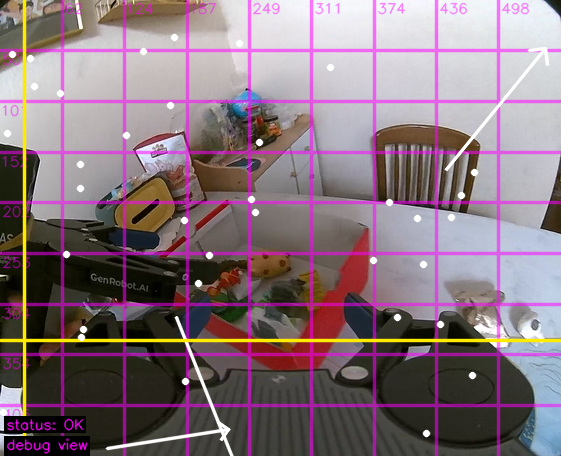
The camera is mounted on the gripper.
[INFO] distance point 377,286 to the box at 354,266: 10.2 centimeters.
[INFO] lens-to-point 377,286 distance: 39.5 centimeters.
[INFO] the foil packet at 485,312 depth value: 25.8 centimeters.
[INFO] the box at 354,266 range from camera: 32.5 centimeters.
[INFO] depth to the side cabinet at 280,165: 88.6 centimeters.
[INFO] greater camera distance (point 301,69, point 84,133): Point 301,69.
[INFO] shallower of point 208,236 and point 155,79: Point 208,236.
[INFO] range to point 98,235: 18.6 centimeters.
